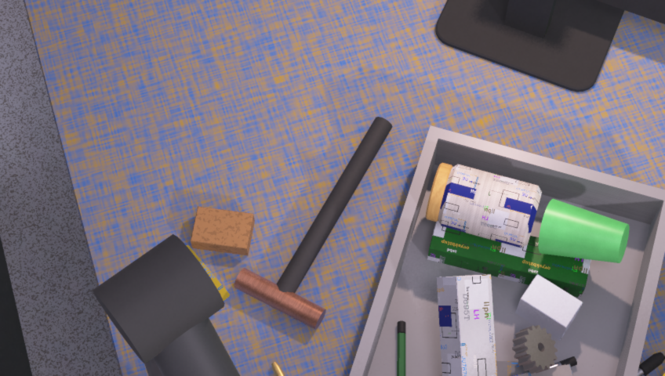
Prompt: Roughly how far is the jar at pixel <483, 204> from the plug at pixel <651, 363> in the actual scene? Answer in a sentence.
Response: The plug at pixel <651, 363> lies at a distance from the jar at pixel <483, 204> of about 27 centimeters.

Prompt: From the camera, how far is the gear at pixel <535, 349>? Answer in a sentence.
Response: The camera's distance to the gear at pixel <535, 349> comes out to 137 centimeters.

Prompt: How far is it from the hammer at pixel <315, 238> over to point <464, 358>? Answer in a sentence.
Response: The segment joining the hammer at pixel <315, 238> and point <464, 358> has a length of 26 centimeters.

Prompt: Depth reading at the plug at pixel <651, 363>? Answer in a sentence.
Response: The estimated depth of the plug at pixel <651, 363> from the camera is 142 centimeters.

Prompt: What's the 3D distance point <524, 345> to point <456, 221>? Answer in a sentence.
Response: The distance separating point <524, 345> and point <456, 221> is roughly 16 centimeters.

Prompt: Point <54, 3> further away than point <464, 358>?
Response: yes

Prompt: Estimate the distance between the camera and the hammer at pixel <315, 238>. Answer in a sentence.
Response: The z-distance from the camera to the hammer at pixel <315, 238> is 148 centimeters.

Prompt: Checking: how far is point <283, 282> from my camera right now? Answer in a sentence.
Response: From the lens, point <283, 282> is about 146 centimeters away.

